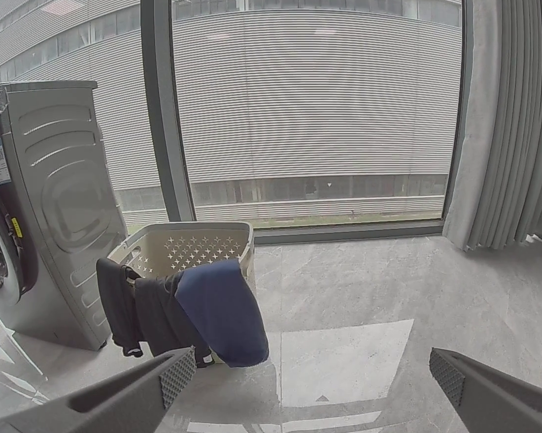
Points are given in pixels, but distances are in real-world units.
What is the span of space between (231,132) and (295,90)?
35.6 centimetres

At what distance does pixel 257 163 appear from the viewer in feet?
4.088

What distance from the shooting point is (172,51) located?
3.399ft

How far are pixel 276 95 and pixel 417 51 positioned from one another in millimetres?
724

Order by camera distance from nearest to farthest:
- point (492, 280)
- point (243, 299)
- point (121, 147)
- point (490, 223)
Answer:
point (243, 299)
point (492, 280)
point (490, 223)
point (121, 147)

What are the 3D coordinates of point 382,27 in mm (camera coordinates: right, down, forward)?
(487, -883, 952)

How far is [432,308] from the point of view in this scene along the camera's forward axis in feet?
2.551

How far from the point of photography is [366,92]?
108.3 centimetres

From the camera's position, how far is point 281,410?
1.782ft

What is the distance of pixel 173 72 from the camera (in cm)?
107.3

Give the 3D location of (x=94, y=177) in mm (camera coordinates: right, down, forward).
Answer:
(-600, -131, 786)

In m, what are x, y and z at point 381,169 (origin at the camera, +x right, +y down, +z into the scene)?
(0.560, -0.248, 1.229)

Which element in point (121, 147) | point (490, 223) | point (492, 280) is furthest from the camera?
point (121, 147)

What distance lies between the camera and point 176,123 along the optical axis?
1155 millimetres

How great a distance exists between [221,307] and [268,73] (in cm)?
100.5

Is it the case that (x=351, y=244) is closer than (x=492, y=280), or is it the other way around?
(x=492, y=280)

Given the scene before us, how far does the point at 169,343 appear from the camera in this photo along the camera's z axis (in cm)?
57.6

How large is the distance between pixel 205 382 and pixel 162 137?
0.941 metres

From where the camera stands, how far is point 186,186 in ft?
4.169

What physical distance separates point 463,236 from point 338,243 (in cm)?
62.9

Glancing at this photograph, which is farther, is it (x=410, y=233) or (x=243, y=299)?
(x=410, y=233)

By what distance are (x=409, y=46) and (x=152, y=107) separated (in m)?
1.196

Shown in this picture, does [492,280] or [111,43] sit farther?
[111,43]
